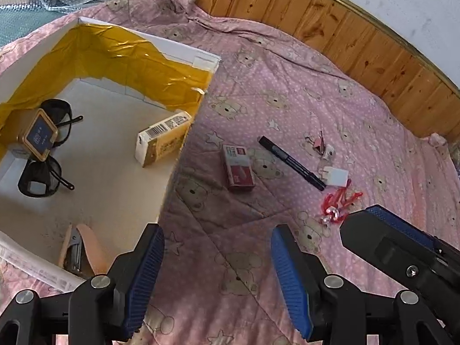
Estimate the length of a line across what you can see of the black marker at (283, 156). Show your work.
Actual size ≈ 13.5 cm
Edges: (260, 138), (324, 188)
Size in pixels = sqrt((324 - 260)^2 + (188 - 138)^2) = 81 px
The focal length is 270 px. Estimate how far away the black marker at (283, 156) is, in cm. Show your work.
Distance from the camera = focal length * actual size / size in pixels = 270 * 13.5 / 81 = 45.0 cm
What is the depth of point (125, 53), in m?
0.35
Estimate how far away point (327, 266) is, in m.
0.33
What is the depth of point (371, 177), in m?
0.49
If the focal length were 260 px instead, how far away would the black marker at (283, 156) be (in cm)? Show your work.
Distance from the camera = focal length * actual size / size in pixels = 260 * 13.5 / 81 = 43.3 cm
